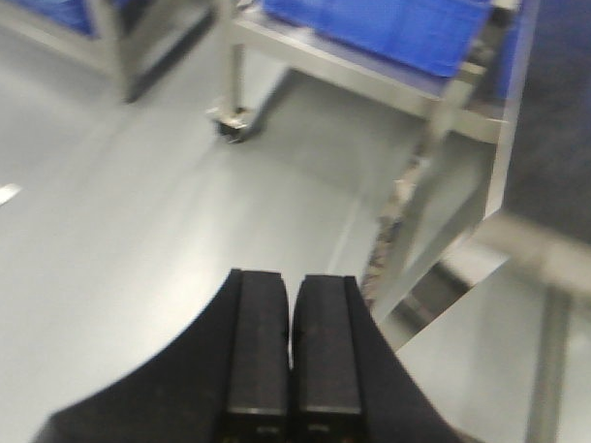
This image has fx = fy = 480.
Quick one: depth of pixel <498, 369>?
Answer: Approximately 104.5 centimetres.
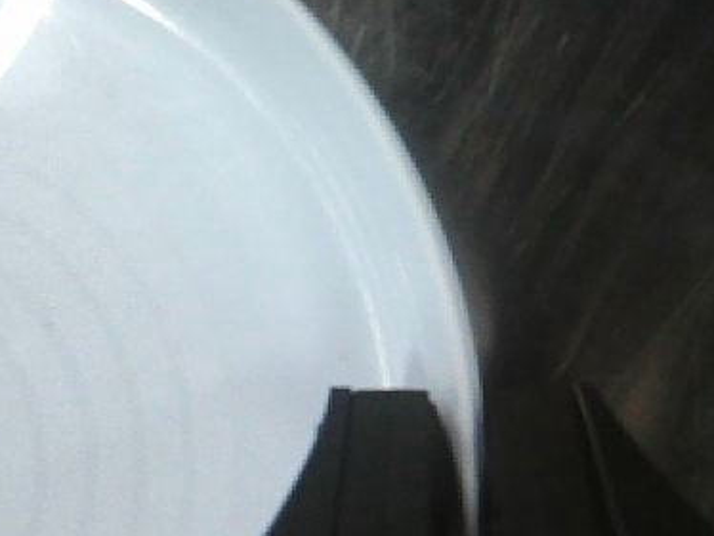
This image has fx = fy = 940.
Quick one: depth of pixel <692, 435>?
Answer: Approximately 16.0 centimetres.
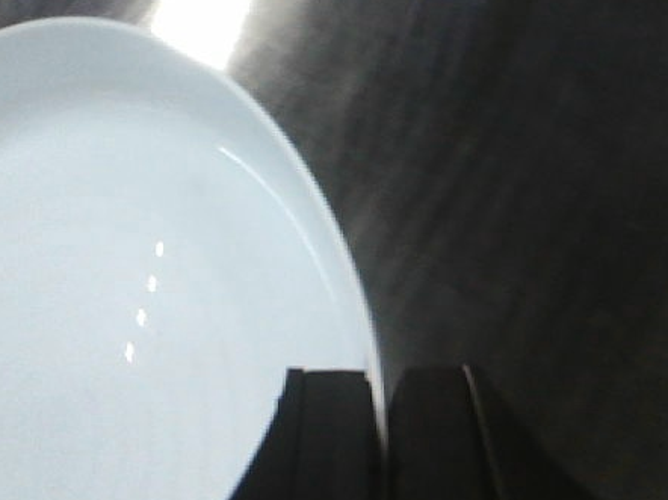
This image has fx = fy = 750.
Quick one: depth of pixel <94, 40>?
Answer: Approximately 16.5 centimetres.
